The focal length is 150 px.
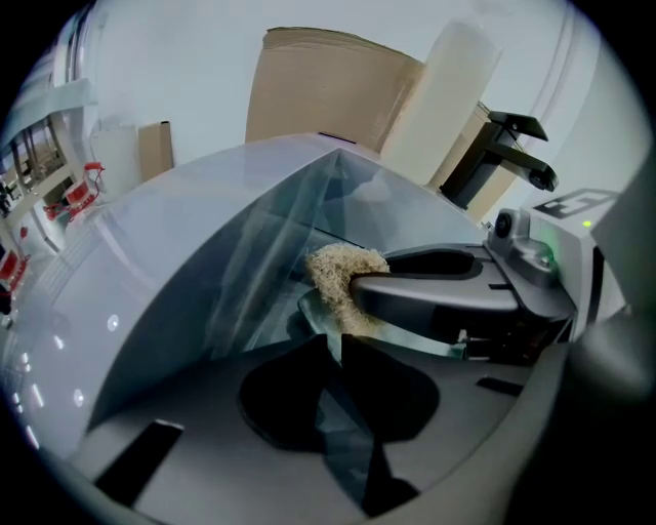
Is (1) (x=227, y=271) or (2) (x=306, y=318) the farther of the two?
(2) (x=306, y=318)

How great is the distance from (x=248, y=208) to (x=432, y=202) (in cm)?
21.9

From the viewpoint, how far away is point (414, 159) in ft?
0.497

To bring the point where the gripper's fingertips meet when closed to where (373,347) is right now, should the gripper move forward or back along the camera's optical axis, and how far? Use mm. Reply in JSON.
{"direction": "back", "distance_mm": 34}

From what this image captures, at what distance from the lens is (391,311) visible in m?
0.087

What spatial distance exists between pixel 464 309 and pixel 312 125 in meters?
0.371

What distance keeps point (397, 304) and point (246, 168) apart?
0.343 ft

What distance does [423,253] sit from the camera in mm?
122

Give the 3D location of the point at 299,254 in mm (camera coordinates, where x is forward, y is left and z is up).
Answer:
(210, 43, 8)

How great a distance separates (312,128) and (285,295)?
323 millimetres

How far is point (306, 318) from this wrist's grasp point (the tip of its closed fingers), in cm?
3.3

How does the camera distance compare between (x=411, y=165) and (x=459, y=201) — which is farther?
(x=459, y=201)

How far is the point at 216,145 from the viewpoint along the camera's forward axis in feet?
1.022

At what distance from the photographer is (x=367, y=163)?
0.551 feet

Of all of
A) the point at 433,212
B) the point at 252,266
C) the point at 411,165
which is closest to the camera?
the point at 252,266

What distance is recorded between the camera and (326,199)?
0.706ft

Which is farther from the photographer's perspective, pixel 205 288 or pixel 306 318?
pixel 306 318

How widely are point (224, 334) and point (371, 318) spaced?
0.103 metres

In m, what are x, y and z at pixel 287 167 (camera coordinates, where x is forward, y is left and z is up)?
(0.073, 0.023, 0.049)

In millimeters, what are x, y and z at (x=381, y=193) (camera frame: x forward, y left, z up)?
(190, -67, 89)

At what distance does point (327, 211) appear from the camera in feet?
0.752

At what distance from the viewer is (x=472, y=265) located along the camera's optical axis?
0.083 m

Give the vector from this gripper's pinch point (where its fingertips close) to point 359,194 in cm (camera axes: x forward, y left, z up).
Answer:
(8.9, -3.1, 14.4)

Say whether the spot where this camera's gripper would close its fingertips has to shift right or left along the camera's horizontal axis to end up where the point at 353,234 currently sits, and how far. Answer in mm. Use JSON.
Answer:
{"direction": "right", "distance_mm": 28}

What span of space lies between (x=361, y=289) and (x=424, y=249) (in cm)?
7.5

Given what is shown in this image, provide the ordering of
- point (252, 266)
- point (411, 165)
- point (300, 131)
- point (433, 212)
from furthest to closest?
point (300, 131)
point (433, 212)
point (411, 165)
point (252, 266)

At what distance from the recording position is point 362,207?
0.213 metres
